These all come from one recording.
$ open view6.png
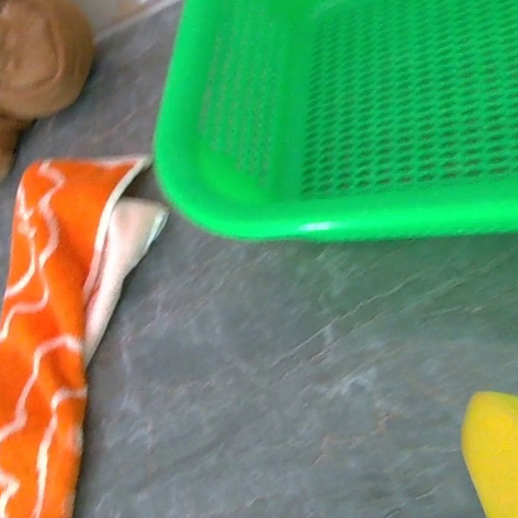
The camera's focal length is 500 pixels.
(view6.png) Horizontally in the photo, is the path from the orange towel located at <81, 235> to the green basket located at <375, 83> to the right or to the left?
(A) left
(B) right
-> B
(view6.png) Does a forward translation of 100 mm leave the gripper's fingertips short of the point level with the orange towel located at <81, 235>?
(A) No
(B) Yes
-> B
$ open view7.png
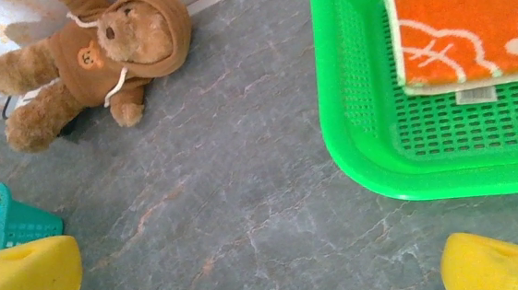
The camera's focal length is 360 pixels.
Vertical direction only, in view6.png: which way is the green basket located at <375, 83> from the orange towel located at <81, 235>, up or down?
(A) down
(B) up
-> B
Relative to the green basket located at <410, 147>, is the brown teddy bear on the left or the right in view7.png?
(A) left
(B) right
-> A
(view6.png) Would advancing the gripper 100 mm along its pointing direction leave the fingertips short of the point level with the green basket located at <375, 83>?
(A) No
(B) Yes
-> B
